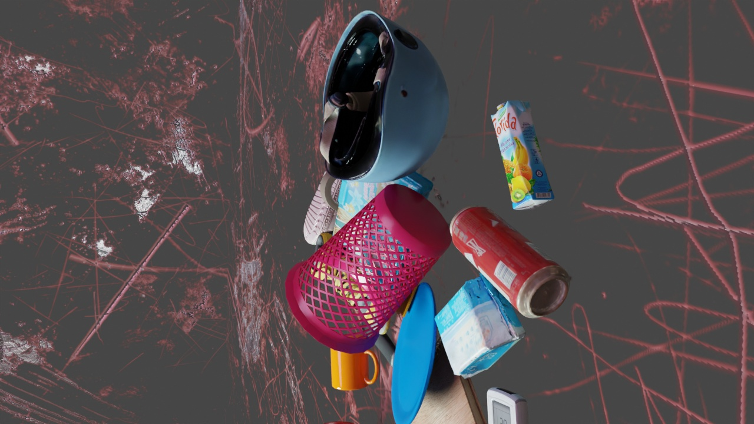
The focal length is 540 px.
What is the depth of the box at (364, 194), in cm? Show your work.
Opposite edges: (334, 220), (432, 182)
Actual size across the view ~ 18.5 cm
Apparent size = sqrt((432 - 334)**2 + (220 - 182)**2) = 105 px
Distance = focal length * actual size / apparent size = 540 * 18.5 / 105 = 95.1 cm
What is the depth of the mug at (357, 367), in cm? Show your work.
Opposite edges: (330, 369), (379, 369)
Actual size across the view ~ 10.1 cm
Apparent size = 379 - 330 = 49 px
Distance = focal length * actual size / apparent size = 540 * 10.1 / 49 = 111.3 cm
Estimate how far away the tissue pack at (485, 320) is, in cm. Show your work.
Opposite edges: (449, 361), (511, 304)
Actual size across the view ~ 11.0 cm
Apparent size = sqrt((511 - 449)**2 + (361 - 304)**2) = 84 px
Distance = focal length * actual size / apparent size = 540 * 11.0 / 84 = 70.7 cm
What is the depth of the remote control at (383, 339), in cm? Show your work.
Opposite edges: (386, 322), (393, 365)
Actual size across the view ~ 8.5 cm
Apparent size = sqrt((393 - 386)**2 + (365 - 322)**2) = 44 px
Distance = focal length * actual size / apparent size = 540 * 8.5 / 44 = 104.3 cm
